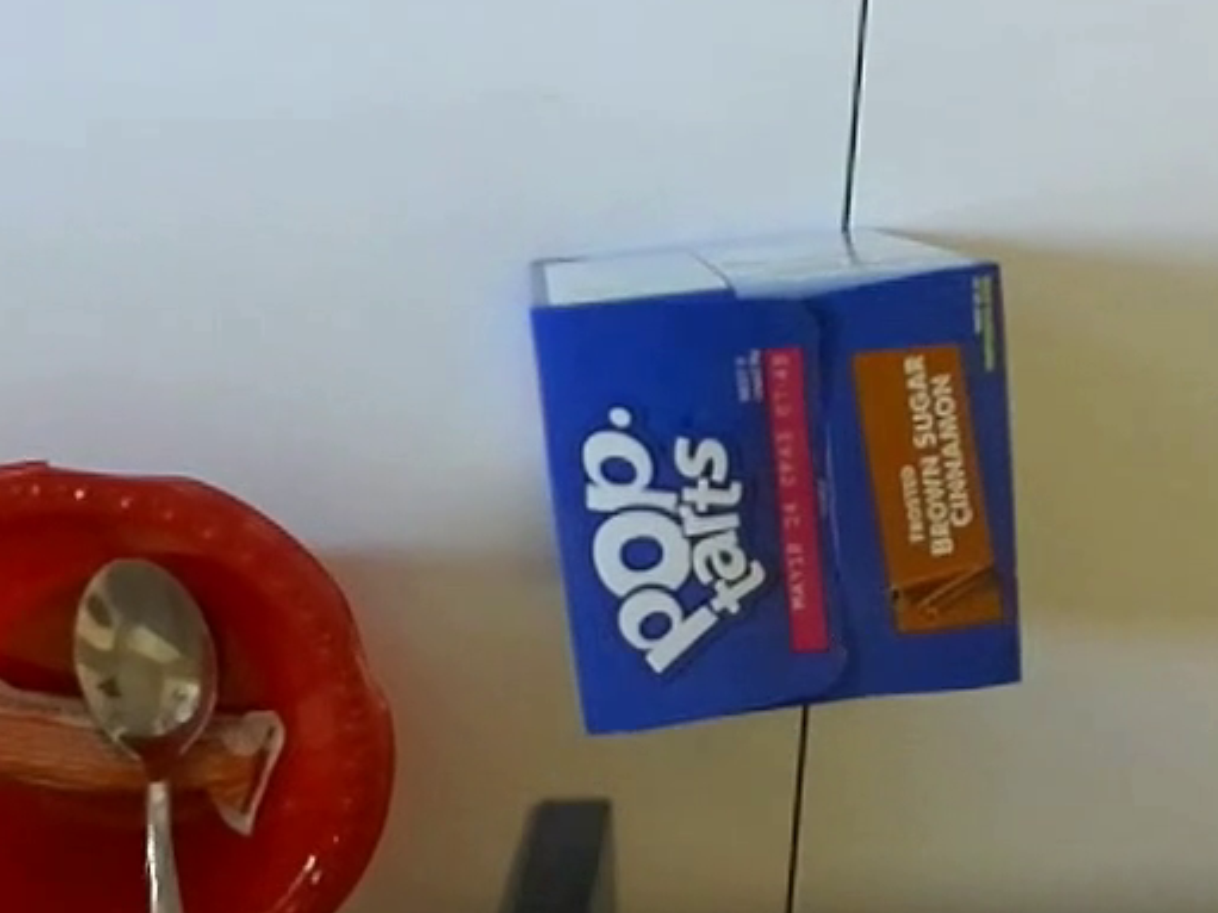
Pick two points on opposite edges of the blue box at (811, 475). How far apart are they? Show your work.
Actual size ≈ 9.4 cm
Opposite edges: (553, 499), (1008, 457)
Size in pixels = √((1008 - 553)² + (499 - 457)²) = 457 px
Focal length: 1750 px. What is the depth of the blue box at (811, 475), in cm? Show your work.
Depth = focal length · actual size / size in pixels = 1750 · 9.4 / 457 = 36.0 cm
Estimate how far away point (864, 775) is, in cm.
52.7
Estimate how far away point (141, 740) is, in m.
0.465
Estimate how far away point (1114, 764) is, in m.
0.536
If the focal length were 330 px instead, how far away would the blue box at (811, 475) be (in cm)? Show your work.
Depth = focal length · actual size / size in pixels = 330 · 9.4 / 457 = 6.8 cm
